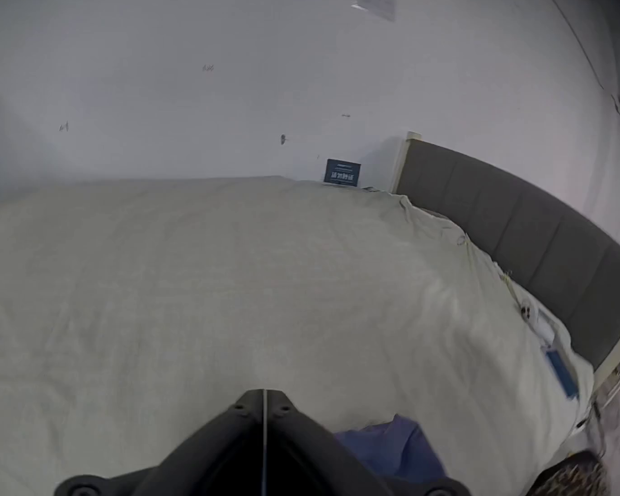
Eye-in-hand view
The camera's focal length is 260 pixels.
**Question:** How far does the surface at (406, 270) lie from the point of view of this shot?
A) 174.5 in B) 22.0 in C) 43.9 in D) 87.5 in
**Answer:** B

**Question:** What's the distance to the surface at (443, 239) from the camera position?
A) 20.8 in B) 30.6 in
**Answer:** B

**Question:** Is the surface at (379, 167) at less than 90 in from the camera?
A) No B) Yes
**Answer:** B

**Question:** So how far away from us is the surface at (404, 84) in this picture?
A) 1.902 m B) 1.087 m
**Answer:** B

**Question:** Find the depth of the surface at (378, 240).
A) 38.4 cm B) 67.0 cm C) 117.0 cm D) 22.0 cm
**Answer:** B

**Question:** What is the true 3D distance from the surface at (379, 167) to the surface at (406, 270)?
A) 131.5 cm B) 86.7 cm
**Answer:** B

